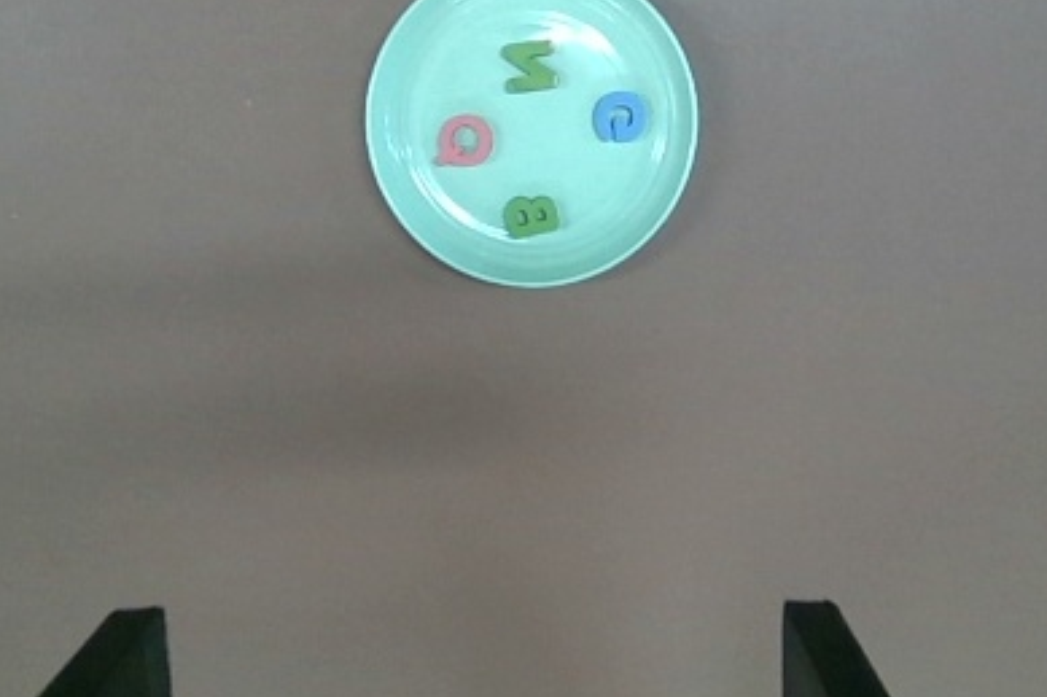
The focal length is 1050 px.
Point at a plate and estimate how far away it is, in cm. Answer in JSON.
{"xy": [528, 106], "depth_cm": 63.9}
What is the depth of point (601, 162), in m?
0.642
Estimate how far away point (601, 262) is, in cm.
63.4
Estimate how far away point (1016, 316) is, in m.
0.650
